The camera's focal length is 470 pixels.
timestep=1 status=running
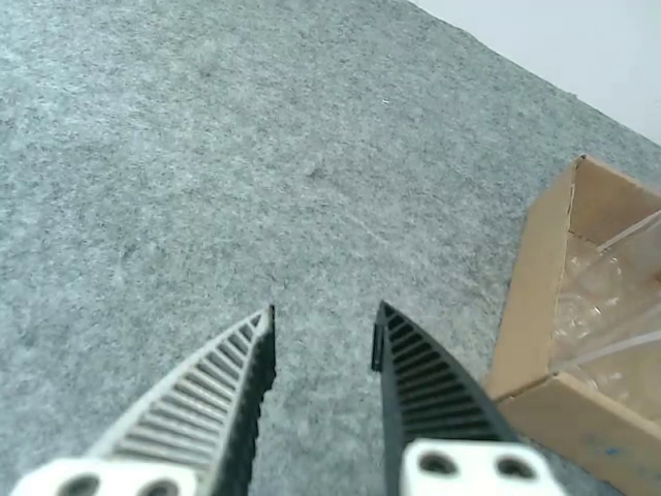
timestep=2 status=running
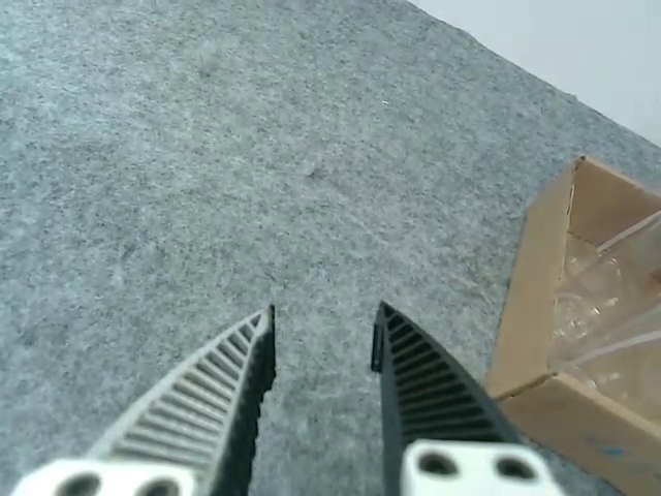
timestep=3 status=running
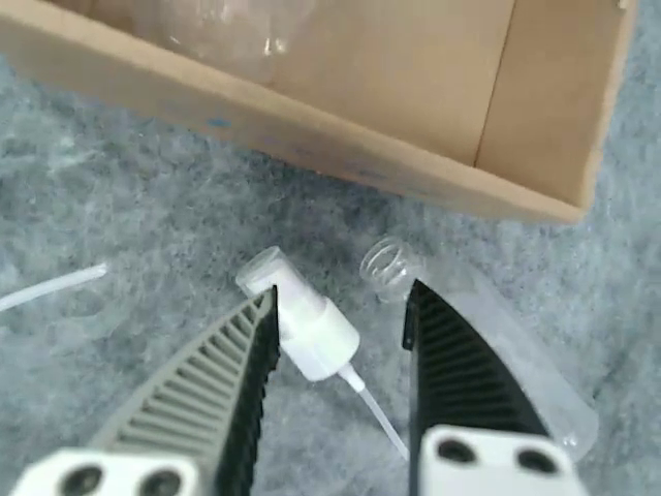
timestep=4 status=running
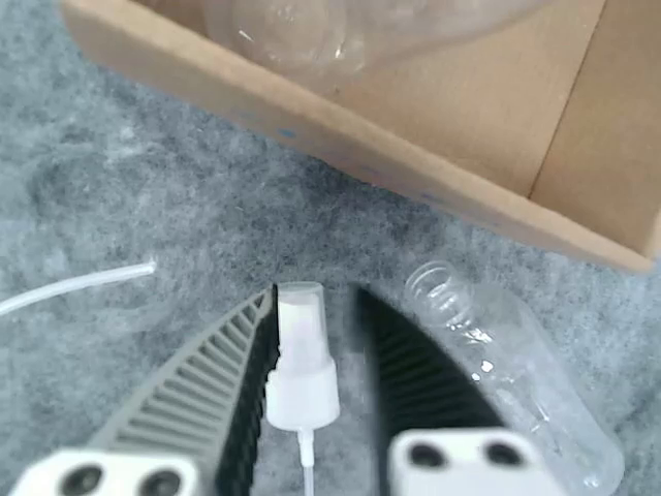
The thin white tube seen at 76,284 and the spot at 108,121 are 1.6 inches apart.
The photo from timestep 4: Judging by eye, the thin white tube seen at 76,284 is 4.6 inches from the camera.
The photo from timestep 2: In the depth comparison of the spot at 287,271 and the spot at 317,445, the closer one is the spot at 317,445.
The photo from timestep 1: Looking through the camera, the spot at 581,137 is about 17.3 inches away.
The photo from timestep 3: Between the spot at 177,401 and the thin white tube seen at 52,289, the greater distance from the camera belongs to the thin white tube seen at 52,289.
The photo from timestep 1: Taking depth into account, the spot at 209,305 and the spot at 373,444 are 4.4 inches apart.
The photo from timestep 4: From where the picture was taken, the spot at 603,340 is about 6.4 inches away.
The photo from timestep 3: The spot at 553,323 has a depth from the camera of 6.7 inches.
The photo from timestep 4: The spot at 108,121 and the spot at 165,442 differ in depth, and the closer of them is the spot at 165,442.
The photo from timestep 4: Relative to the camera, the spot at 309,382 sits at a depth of 4.9 inches.
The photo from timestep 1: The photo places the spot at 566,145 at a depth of 16.8 inches.
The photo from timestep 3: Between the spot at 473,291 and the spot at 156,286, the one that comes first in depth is the spot at 156,286.
